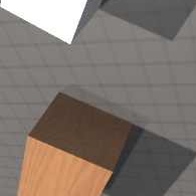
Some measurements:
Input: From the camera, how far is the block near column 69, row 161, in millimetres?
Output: 202 millimetres
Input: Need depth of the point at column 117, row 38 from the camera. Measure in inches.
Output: 6.9 inches
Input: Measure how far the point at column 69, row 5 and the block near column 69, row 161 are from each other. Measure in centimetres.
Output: 9.8 centimetres
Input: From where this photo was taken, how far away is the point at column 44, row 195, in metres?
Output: 0.242 metres
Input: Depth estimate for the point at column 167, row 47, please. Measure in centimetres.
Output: 16.7 centimetres
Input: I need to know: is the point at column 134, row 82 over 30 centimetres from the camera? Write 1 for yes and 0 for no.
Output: 0
